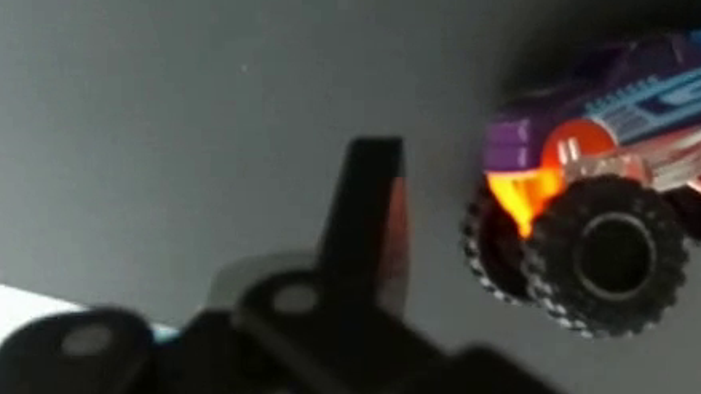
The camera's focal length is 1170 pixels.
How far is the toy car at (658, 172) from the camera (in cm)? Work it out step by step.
True size ≈ 4.1 cm
Edge pixels: (618, 44), (687, 261)
Size in pixels = √((687 - 618)² + (261 - 44)²) = 228 px
Distance from the camera = focal length · true size / size in pixels = 1170 · 4.1 / 228 = 21.0 cm
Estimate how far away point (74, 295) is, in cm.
21.7
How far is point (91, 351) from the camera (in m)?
0.105
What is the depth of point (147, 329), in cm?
11.0
